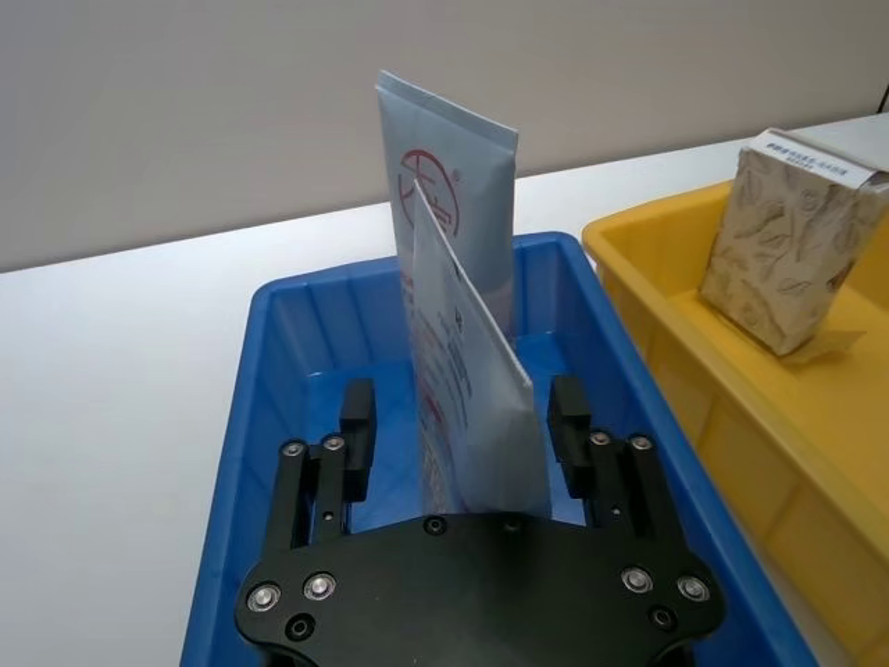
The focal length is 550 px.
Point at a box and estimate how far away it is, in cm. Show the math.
Location: (803, 211)
Opposite edges: (747, 329), (827, 150)
Size in the image = sqrt((827 - 747)^2 + (329 - 150)^2) = 196 px
Real size ≈ 10.4 cm
Depth = focal length * real size / size in the image = 550 * 10.4 / 196 = 29.2 cm
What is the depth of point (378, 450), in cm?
29.9
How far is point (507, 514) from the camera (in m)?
0.124
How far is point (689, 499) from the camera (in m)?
0.188
